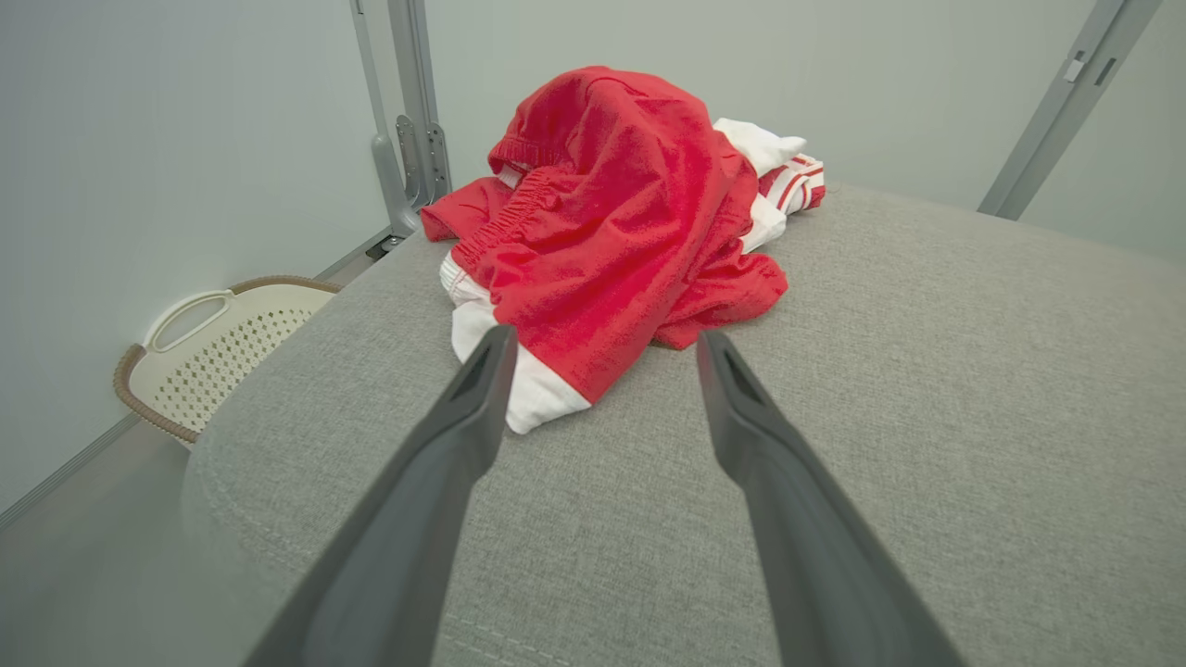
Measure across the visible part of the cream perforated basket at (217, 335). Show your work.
Physical span ~ 20.9 cm
Endpoints: (141, 417), (274, 276)
Apparent span = sqrt((274 - 141)**2 + (417 - 276)**2) = 194 px
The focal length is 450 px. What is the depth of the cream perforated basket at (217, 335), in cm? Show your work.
Distance from the camera = focal length * physical span / apparent span = 450 * 20.9 / 194 = 48.5 cm
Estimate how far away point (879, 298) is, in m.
0.269
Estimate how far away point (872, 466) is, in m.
0.189
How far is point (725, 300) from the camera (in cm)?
22.8
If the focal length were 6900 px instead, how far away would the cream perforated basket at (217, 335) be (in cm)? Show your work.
Distance from the camera = focal length * physical span / apparent span = 6900 * 20.9 / 194 = 743.4 cm
